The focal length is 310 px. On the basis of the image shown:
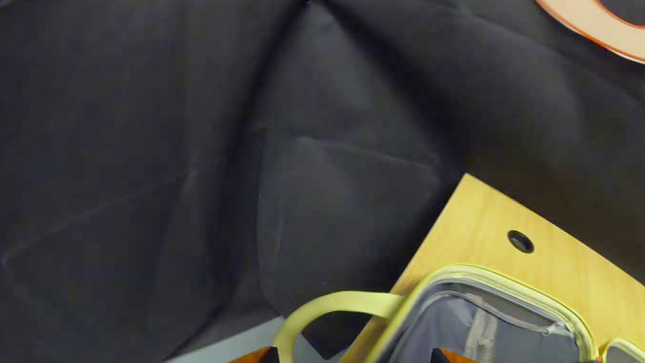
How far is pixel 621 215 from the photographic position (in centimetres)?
37.7

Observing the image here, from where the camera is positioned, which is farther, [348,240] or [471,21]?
[348,240]

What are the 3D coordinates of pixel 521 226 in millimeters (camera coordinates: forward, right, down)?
(476, 365, 84)

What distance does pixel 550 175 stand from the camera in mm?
464

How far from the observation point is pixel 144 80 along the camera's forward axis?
378 mm

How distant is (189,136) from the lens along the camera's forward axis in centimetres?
51.2

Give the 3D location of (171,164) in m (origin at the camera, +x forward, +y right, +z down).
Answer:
(0.512, -0.274, -0.043)

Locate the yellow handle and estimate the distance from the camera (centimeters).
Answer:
(321, 308), 22.3 centimeters

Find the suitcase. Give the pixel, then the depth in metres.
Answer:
(500, 283), 0.257 metres

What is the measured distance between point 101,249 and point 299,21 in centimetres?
60.7

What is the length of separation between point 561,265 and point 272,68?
0.689 meters

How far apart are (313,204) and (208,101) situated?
13.99 inches

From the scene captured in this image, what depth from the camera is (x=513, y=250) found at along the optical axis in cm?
41.3

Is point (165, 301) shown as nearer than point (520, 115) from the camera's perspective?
No

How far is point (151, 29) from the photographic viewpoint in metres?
0.332

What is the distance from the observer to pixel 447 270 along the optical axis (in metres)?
0.257

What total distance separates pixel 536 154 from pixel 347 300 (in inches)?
18.58

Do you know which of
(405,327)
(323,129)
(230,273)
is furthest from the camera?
(230,273)

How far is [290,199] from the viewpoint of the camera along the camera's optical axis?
2.366 ft
